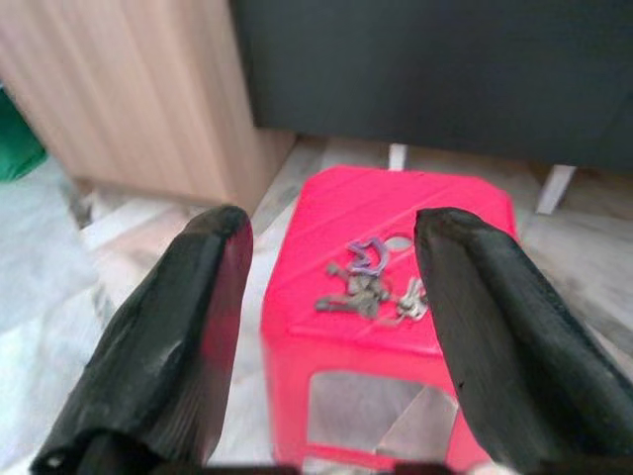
**Question:** What's the depth of the keys at (371,283) in this frame? [cm] Reply in plain English.
**Answer:** I'd say 39.2 centimeters.

**Question:** Is the stool at (336,214) less than 30 centimeters away from where the picture was taken?
**Answer:** No

**Question:** Quick one: the spot at (327,73) nearer the lens than the spot at (86,165)?
**Answer:** Yes

